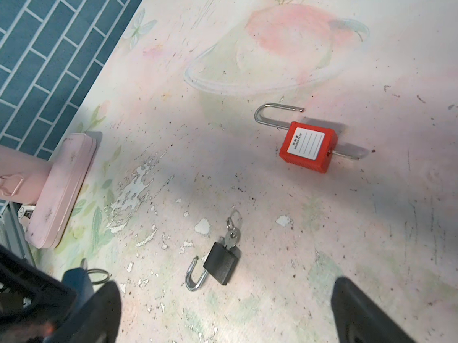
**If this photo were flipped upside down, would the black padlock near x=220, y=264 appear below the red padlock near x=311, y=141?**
No

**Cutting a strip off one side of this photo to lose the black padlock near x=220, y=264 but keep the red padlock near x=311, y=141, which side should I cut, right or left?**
Left

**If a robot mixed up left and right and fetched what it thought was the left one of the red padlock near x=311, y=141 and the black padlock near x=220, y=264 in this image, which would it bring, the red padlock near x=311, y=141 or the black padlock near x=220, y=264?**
The red padlock

